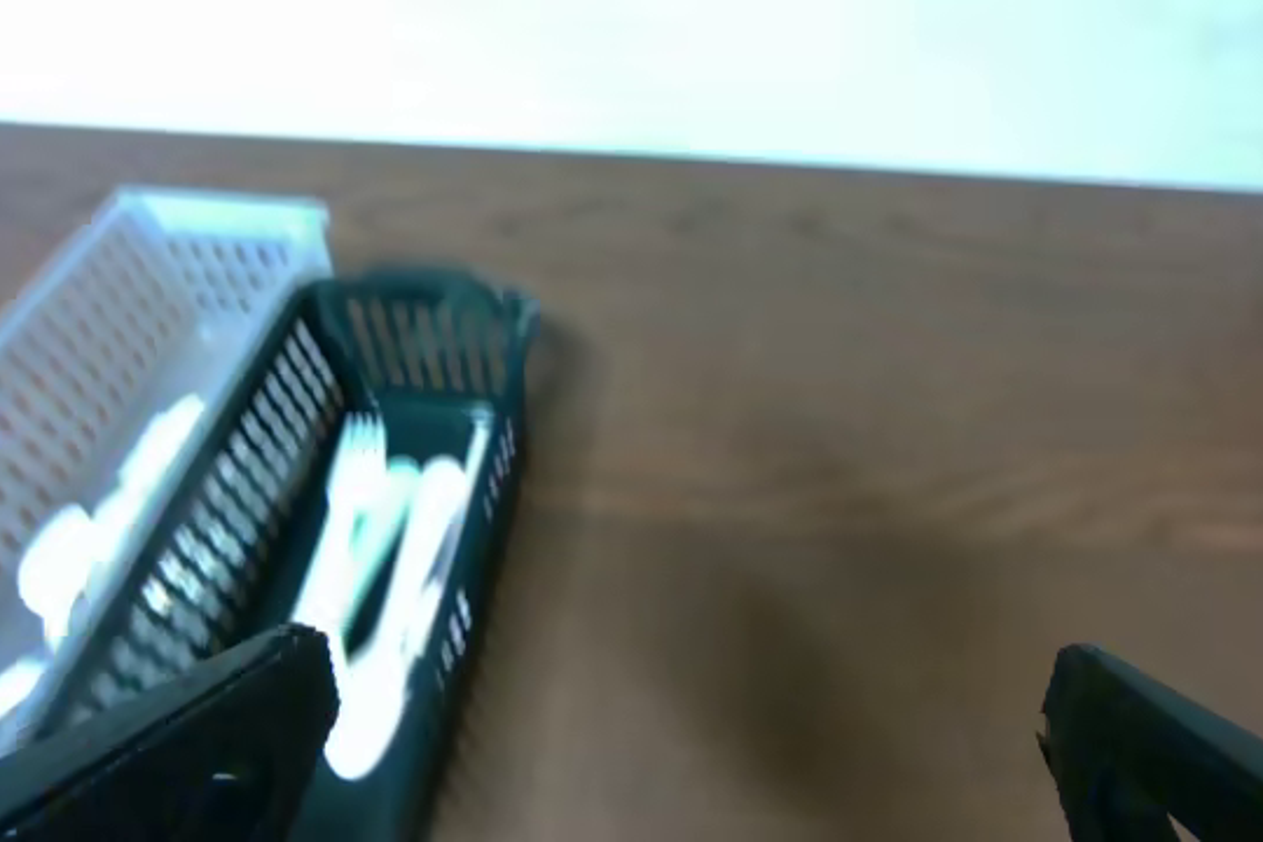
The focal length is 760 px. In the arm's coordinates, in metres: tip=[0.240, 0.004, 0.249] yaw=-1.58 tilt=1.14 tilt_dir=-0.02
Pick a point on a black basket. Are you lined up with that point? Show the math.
Black basket: at (396, 342)
Going straight down, the gripper lands: below the image
Gap right in the image ≈ -0.157 m
Gap up in the image ≈ 0.268 m
Image right, in the arm's axes = (cos(yaw), sin(yaw)) = (cos(-1.58), sin(-1.58)) = (-0.009, -1.000)
Image up, in the arm's axes = (-sin(yaw), cos(yaw)) = (1.000, -0.009)
Move = gap right × image right + gap up × image up = -0.157 × (-0.009, -1.000) + 0.268 × (1.000, -0.009) = (0.269, 0.155) m
Goal = tip + move = (0.240, 0.004) + (0.269, 0.155) = (0.509, 0.159) m
Length of the move = √(0.269² + 0.155²) = 0.310 m
Lined up (within 0.02 m)? 0.310 ≥ 0.02, so no
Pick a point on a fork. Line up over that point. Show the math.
Fork: at (359, 464)
Going straight down, the gripper lands: below the image
Gap right in the image ≈ -0.176 m
Gap up in the image ≈ 0.214 m
Image right, in the arm's axes = (cos(yaw), sin(yaw)) = (cos(-1.58), sin(-1.58)) = (-0.009, -1.000)
Image up, in the arm's axes = (-sin(yaw), cos(yaw)) = (1.000, -0.009)
Move = gap right × image right + gap up × image up = -0.176 × (-0.009, -1.000) + 0.214 × (1.000, -0.009) = (0.216, 0.174) m
Goal = tip + move = (0.240, 0.004) + (0.216, 0.174) = (0.456, 0.178) m
Length of the move = √(0.216² + 0.174²) = 0.277 m
Lined up already (within 0.02 m)? 0.277 ≥ 0.02, so no
